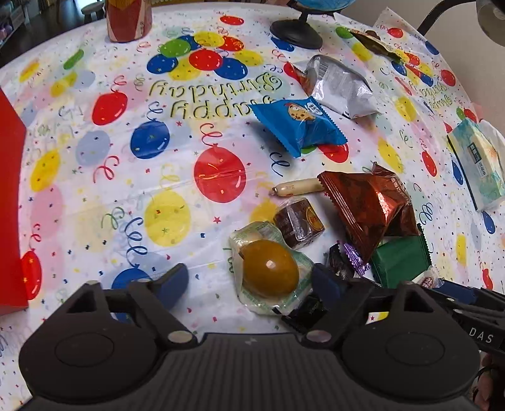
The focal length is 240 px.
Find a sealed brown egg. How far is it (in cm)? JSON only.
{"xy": [270, 271], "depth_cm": 15.1}
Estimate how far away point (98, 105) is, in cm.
20.3
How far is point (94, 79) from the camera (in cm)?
21.5
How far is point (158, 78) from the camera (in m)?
0.229
